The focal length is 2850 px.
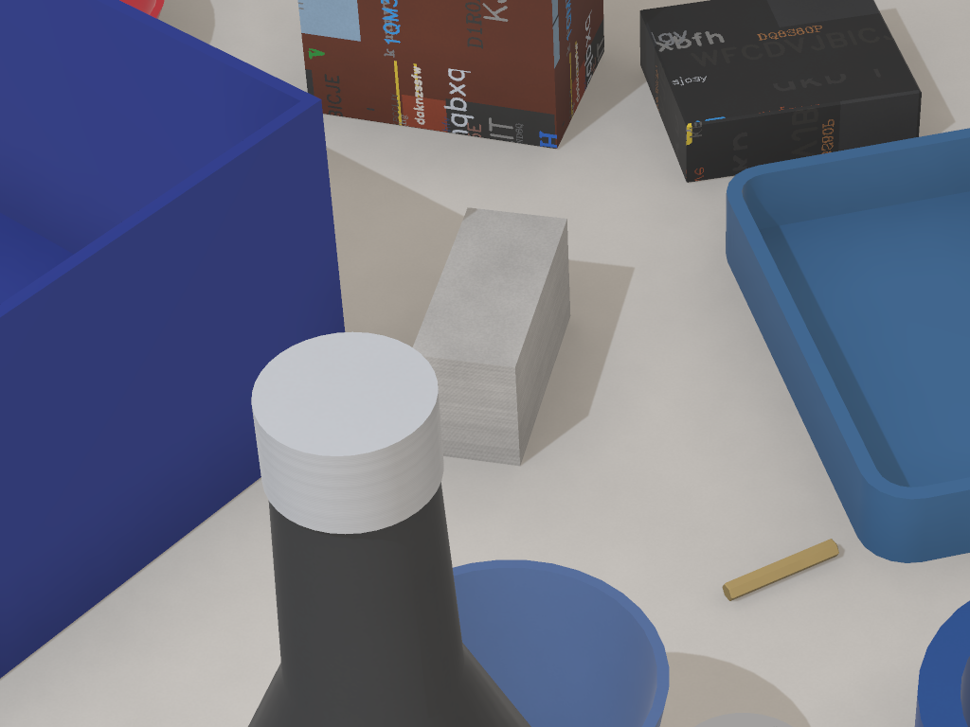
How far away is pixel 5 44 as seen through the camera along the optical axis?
924 millimetres

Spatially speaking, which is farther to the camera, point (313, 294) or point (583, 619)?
point (313, 294)

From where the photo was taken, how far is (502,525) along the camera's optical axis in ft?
2.831

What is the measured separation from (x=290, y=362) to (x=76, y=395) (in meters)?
0.345

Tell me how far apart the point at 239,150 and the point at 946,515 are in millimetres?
231

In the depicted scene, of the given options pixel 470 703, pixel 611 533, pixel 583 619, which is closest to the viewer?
pixel 470 703

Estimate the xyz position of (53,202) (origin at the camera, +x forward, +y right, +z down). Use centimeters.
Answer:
(95.8, -14.5, -5.4)

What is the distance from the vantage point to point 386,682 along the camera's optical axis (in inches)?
18.86

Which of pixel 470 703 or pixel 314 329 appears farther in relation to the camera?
pixel 314 329

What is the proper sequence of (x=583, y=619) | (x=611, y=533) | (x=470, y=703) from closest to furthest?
(x=470, y=703) < (x=583, y=619) < (x=611, y=533)

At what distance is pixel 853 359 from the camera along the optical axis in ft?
2.981

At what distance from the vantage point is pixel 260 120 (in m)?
0.848

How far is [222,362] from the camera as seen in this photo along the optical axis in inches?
33.22

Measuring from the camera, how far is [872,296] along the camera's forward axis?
93.1cm

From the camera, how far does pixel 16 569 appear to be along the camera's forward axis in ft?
2.656

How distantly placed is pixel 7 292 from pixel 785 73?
27.8 centimetres

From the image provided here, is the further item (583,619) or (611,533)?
(611,533)

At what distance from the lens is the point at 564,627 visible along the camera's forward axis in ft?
2.451

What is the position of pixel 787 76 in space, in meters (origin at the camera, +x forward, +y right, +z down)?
(0.989, 0.105, -0.100)

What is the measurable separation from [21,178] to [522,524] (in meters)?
0.226

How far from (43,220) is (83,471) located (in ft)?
0.583

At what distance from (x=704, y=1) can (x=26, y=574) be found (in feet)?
1.161

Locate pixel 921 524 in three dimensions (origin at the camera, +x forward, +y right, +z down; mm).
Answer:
(833, 127, 47)
